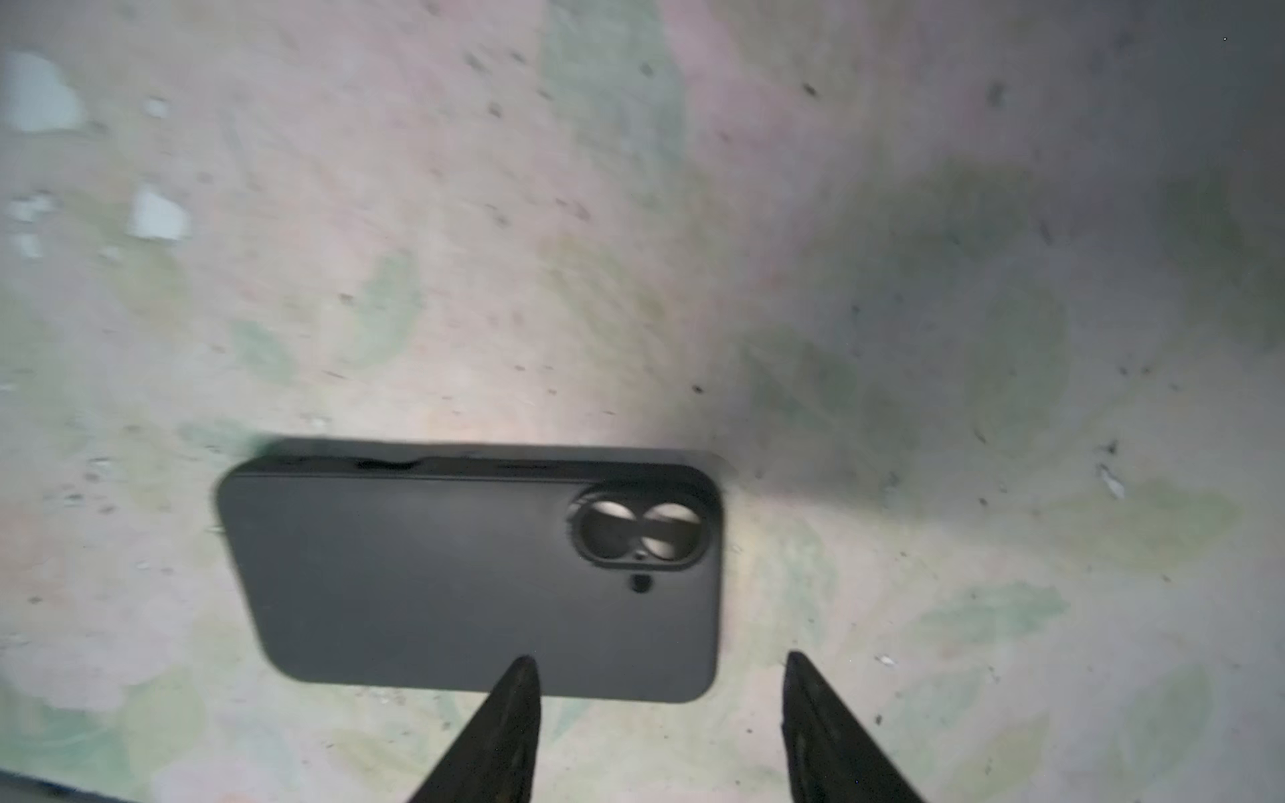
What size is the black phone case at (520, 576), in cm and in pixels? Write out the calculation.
Physical size ≈ 14.8 cm
Endpoints: (236, 564), (720, 585)
Apparent size = √((720 − 236)² + (585 − 564)²) = 484 px
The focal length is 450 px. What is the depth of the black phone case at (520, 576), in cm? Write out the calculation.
Depth = focal length × physical size ÷ apparent size = 450 × 14.8 ÷ 484 = 13.8 cm
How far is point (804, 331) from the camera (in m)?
0.118
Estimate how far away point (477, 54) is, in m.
0.106
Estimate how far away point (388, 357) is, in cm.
12.8
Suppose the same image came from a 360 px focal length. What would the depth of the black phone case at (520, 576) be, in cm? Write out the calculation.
Depth = focal length × physical size ÷ apparent size = 360 × 14.8 ÷ 484 = 11.0 cm
